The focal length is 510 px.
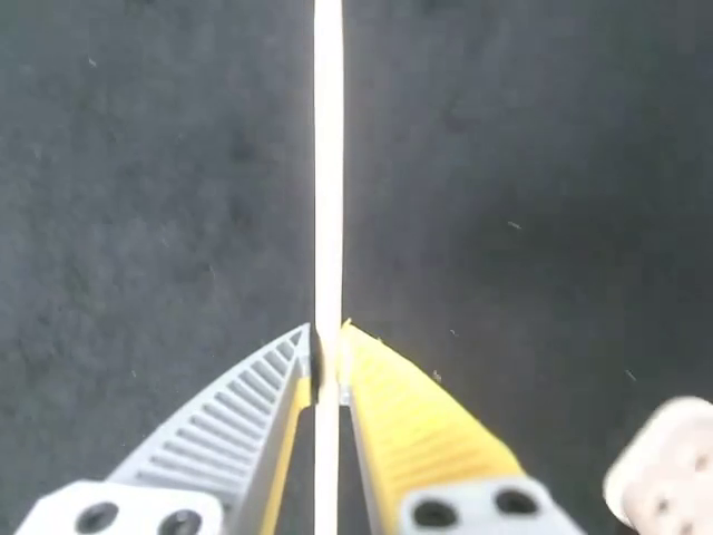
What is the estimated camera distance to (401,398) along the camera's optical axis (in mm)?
105

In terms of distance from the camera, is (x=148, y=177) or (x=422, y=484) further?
(x=148, y=177)

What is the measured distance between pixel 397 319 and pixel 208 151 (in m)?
0.116

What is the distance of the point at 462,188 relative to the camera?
0.752 feet

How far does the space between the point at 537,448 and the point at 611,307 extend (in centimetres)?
7.9

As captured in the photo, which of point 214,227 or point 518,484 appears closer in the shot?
point 518,484

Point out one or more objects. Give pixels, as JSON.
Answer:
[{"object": "single chopstick", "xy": [326, 167]}]

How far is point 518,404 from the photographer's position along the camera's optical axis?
0.249 metres

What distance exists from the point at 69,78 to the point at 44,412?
6.25 inches

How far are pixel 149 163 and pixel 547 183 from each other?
0.179m

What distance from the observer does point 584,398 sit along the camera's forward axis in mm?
248

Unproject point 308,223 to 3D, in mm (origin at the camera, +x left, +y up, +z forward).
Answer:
(17, 17, 233)

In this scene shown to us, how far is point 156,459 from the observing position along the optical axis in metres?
0.086

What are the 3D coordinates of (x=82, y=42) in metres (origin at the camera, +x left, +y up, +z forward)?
(0.112, 0.093, 0.217)

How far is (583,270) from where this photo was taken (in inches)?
9.30

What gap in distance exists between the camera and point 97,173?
0.228 meters

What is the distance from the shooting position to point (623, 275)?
237mm
